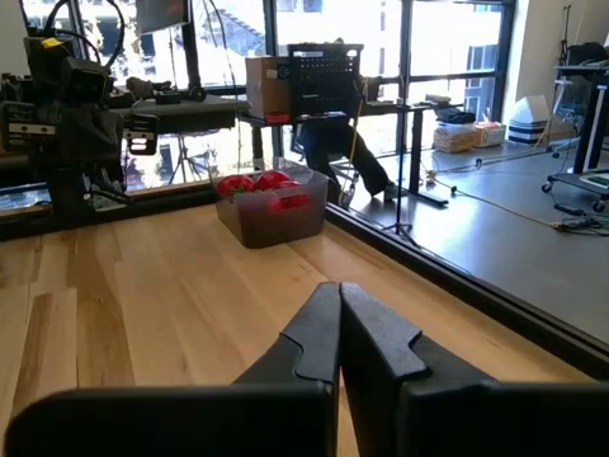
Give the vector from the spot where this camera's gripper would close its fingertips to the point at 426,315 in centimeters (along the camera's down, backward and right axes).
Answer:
(6.7, -29.8, 11.0)

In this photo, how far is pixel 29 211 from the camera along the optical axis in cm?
67.9

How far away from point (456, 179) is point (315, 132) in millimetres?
1731

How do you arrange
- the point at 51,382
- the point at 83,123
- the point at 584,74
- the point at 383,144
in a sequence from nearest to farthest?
1. the point at 51,382
2. the point at 83,123
3. the point at 584,74
4. the point at 383,144

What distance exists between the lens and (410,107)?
9.298 ft

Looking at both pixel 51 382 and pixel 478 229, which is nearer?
pixel 51 382

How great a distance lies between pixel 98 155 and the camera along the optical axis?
1.584 feet

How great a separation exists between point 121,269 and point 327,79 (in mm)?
2184

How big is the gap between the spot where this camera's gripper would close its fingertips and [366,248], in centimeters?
45.6

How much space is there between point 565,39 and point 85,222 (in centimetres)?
606.6

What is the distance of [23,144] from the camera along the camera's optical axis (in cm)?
47.8

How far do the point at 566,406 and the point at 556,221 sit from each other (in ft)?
10.787

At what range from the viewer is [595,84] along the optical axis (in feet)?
10.224

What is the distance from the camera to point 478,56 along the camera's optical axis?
4964 mm

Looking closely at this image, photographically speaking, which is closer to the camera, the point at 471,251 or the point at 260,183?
the point at 260,183

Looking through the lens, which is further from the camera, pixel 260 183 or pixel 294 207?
pixel 260 183

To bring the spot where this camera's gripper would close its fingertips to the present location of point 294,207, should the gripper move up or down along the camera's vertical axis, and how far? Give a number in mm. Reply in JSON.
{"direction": "up", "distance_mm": 48}

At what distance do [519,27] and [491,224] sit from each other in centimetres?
333.4

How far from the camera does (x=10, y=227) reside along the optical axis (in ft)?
2.087

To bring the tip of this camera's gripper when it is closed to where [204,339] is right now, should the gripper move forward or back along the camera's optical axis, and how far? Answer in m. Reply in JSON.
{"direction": "forward", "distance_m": 0.273}

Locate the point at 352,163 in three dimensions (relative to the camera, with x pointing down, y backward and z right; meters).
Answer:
(-0.493, -3.118, 0.360)

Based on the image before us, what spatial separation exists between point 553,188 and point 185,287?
3.839 metres

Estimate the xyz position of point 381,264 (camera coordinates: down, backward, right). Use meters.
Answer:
(0.045, -0.513, 0.096)

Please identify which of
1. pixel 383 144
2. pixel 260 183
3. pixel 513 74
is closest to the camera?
pixel 260 183

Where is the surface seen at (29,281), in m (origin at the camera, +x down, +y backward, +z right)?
(0.065, -0.503, -0.338)

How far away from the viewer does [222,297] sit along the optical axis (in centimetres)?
45.2

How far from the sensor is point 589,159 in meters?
3.602
